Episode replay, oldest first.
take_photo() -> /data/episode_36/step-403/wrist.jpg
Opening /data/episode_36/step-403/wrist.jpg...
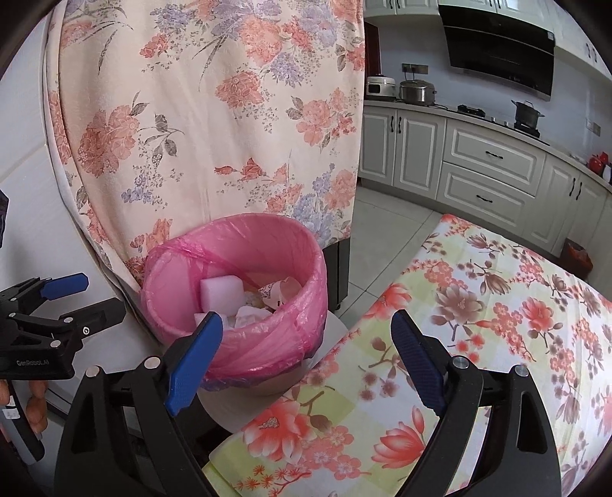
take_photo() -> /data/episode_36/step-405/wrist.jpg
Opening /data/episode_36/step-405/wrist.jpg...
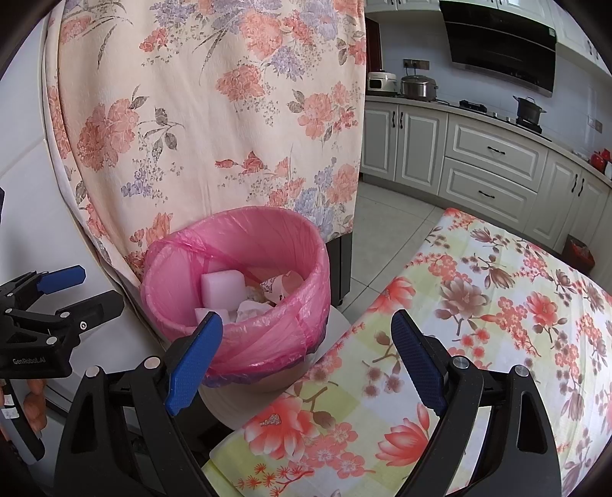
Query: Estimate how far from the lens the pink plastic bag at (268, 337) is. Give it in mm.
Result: From where the picture was taken, the pink plastic bag at (268, 337) is about 210 millimeters away.
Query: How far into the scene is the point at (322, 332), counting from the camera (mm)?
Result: The depth of the point at (322, 332) is 297 millimeters.
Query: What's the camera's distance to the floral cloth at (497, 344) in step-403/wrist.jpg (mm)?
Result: The scene depth at the floral cloth at (497, 344) in step-403/wrist.jpg is 219 millimeters.
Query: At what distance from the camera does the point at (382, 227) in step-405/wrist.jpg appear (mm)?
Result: The scene depth at the point at (382, 227) in step-405/wrist.jpg is 1476 millimeters.
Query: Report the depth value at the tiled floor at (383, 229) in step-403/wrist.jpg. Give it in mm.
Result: As far as I can tell, the tiled floor at (383, 229) in step-403/wrist.jpg is 1507 millimeters from the camera.
